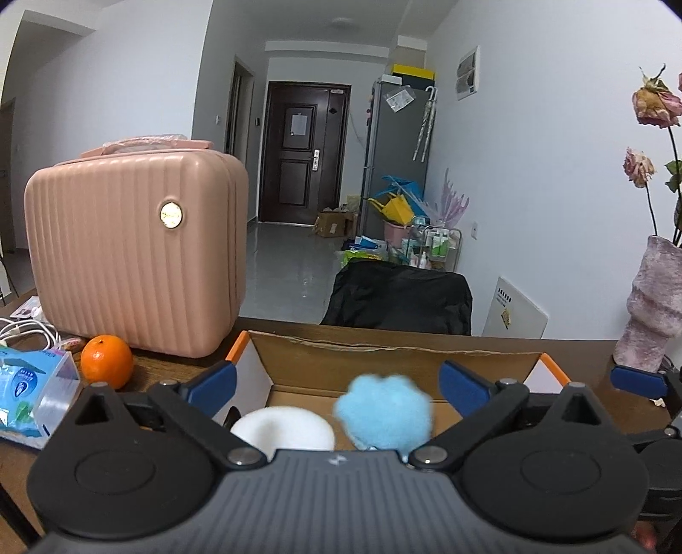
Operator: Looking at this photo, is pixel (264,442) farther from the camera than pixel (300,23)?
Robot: no
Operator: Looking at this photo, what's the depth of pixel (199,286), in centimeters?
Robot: 29.4 cm or so.
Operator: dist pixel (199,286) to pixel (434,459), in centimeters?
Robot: Approximately 28.6 cm.
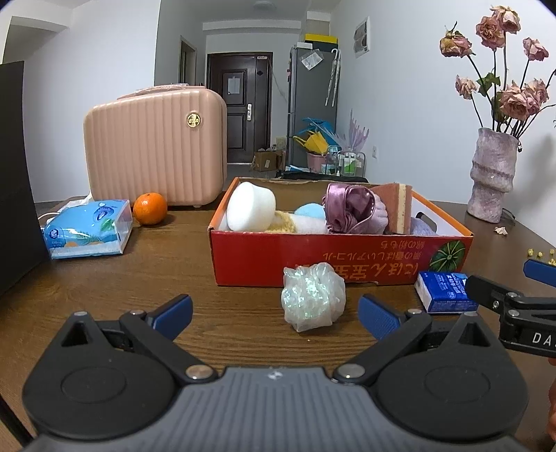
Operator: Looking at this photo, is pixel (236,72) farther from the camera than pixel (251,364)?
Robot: yes
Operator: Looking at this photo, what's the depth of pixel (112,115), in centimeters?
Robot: 38.8 cm or so.
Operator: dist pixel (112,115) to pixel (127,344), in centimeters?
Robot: Approximately 48.1 cm.
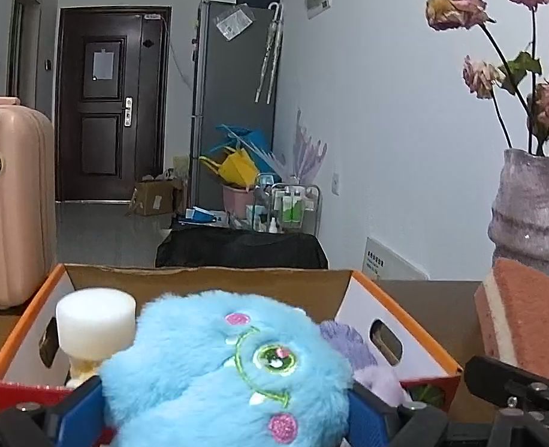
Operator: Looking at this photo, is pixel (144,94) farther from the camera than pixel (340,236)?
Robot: yes
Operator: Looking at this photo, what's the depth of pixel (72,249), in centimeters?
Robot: 310.3 cm or so.
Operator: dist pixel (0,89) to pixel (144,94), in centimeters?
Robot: Approximately 182.4 cm.
